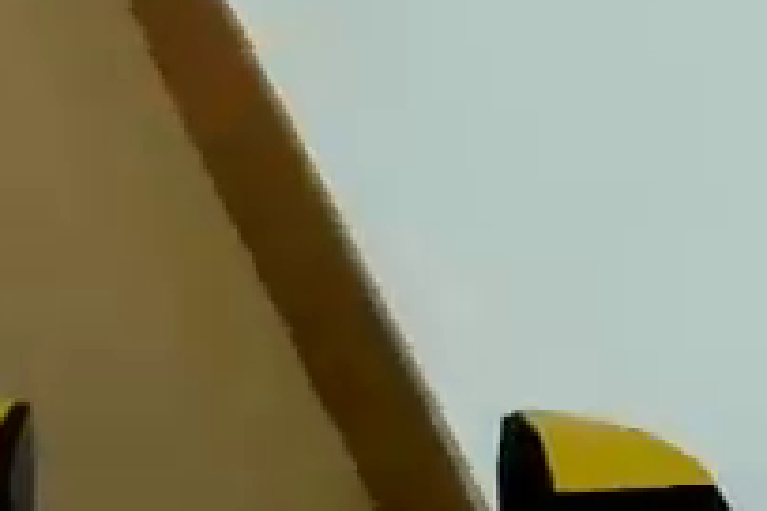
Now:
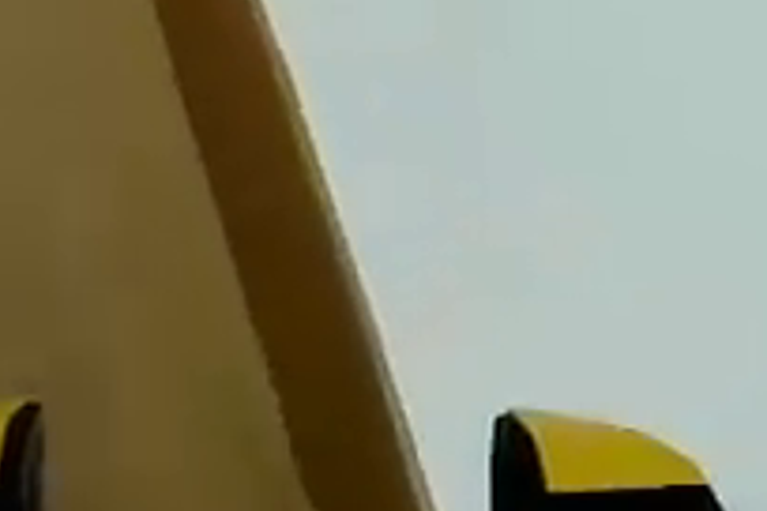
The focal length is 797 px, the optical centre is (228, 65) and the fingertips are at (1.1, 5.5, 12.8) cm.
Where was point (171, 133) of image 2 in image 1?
[187, 163]
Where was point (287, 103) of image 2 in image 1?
[284, 122]
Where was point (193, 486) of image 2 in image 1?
[246, 442]
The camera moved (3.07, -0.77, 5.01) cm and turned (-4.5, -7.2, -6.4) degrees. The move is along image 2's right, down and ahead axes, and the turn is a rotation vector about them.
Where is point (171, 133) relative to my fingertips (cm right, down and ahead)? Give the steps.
Match in image 1: (187, 163)
Lens distortion: small
Without the rotation = (187, 163) rotated by (4.5, 7.2, 6.4) degrees = (280, 100)
Disparity in x = 280 - 171 = 109 px
Pixels from centre = 280 - 228 = 52 px
Depth = (focal length * move right - pixels from centre * move ahead) / disparity = (797 * 3.07 - 52 * 5.01) / 109 = (2446.79 - 260.52) / 109 = 2186.27 / 109 = 20.1 cm
Right of the camera = (x - centre x) * depth / focal length = (171 - 228) * 20.1 / 797 = -1.4 cm
Down from the camera = (y - centre y) * depth / focal length = (133 - 65) * 20.1 / 797 = 1.7 cm
Offset = (right, down, depth) - fingertips = (-1.4, 1.7, 20.1) - (1.1, 5.5, 12.8) = (-2.5, -3.8, 7.3) cm
Would closing now pinch that exact spot? no
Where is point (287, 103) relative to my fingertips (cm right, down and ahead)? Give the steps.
Match in image 1: (284, 122)
Lens distortion: small
Without the rotation = (284, 122) rotated by (4.5, 7.2, 6.4) degrees = (382, 71)
Disparity in x = 382 - 287 = 95 px
Pixels from centre = 382 - 228 = 154 px
Depth = (focal length * move right - pixels from centre * move ahead) / disparity = (797 * 3.07 - 154 * 5.01) / 95 = (2446.79 - 771.54) / 95 = 1675.25 / 95 = 17.6 cm
Right of the camera = (x - centre x) * depth / focal length = (287 - 228) * 17.6 / 797 = 1.3 cm
Down from the camera = (y - centre y) * depth / focal length = (103 - 65) * 17.6 / 797 = 0.8 cm
Offset = (right, down, depth) - fingertips = (1.3, 0.8, 17.6) - (1.1, 5.5, 12.8) = (0.2, -4.7, 4.8) cm
Would closing now pinch that exact spot? no
